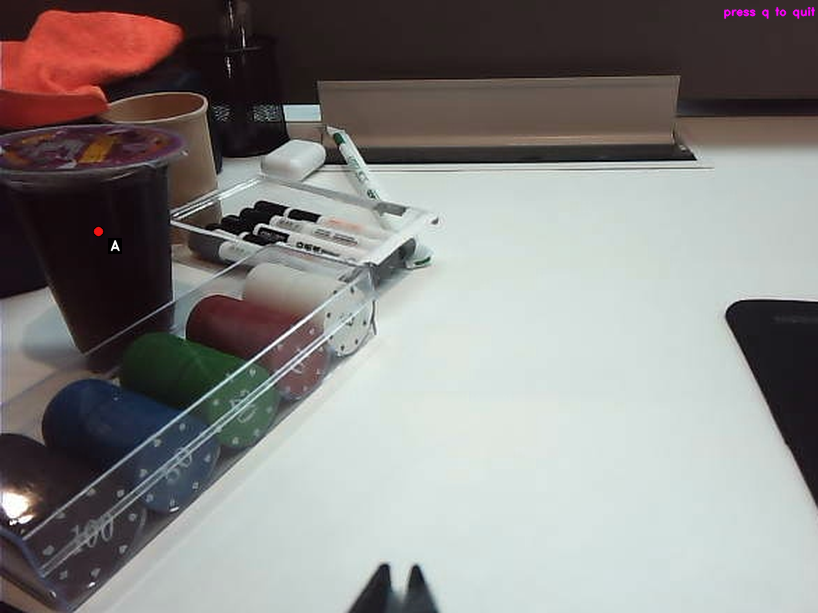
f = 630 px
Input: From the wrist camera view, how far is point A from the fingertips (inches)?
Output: 10.6
